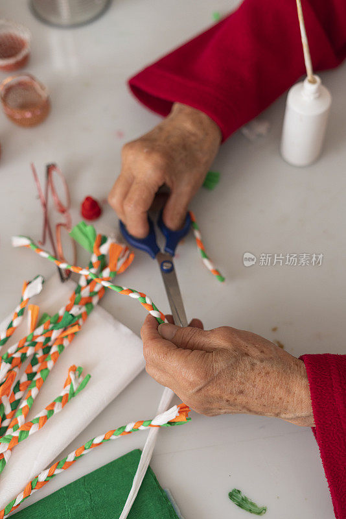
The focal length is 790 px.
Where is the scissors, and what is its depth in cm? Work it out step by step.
Location: (164, 260)
Endpoints: (149, 217), (184, 325)
Size in the image = sqrt((184 - 149)^2 + (325 - 217)^2) = 114 px
Real size: about 10.2 cm
Depth = focal length * real size / size in the image = 790 * 10.2 / 114 = 70.7 cm
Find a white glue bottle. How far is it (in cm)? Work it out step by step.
Location: (305, 122)
Endpoints: (297, 165), (313, 75)
Size in the image = sqrt((313 - 297)^2 + (165 - 75)^2) = 91 px
Real size: about 8.3 cm
Depth = focal length * real size / size in the image = 790 * 8.3 / 91 = 72.1 cm
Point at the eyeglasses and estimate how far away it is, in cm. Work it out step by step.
Location: (61, 207)
Endpoints: (49, 165), (66, 279)
Size in the image = sqrt((66 - 49)^2 + (279 - 165)^2) = 115 px
Real size: about 11.1 cm
Depth = focal length * real size / size in the image = 790 * 11.1 / 115 = 76.3 cm
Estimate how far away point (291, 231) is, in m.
0.731
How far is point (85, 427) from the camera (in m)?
0.645
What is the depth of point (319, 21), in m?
0.788
